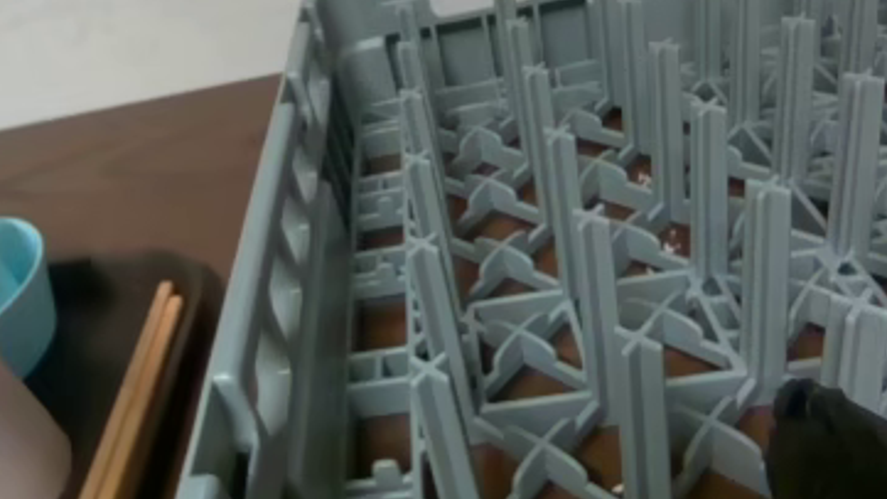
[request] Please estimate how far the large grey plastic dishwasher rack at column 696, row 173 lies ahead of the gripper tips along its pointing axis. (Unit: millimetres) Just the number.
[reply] 214
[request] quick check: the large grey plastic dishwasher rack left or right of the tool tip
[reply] right
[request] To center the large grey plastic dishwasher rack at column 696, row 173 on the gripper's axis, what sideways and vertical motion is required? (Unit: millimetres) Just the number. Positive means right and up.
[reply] [132, -62]
